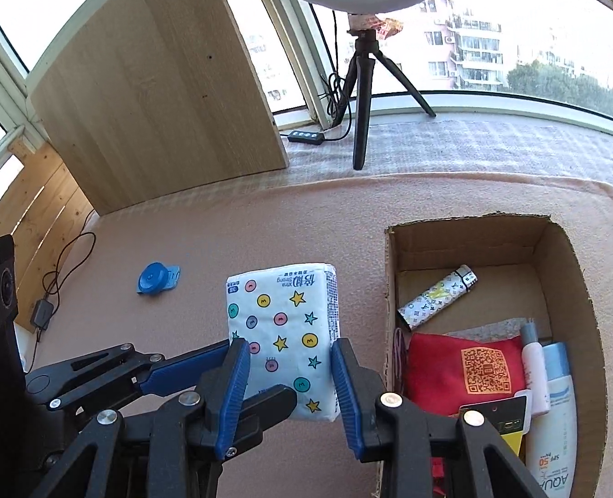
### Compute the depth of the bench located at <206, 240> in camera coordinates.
About 38.1 centimetres

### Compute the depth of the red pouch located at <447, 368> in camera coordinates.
About 16.2 centimetres

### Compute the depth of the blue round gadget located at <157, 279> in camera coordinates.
About 34.0 centimetres

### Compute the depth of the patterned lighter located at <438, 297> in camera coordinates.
About 21.8 centimetres

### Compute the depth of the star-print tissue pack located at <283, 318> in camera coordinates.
About 12.1 centimetres

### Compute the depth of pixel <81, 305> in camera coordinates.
About 40.7 centimetres

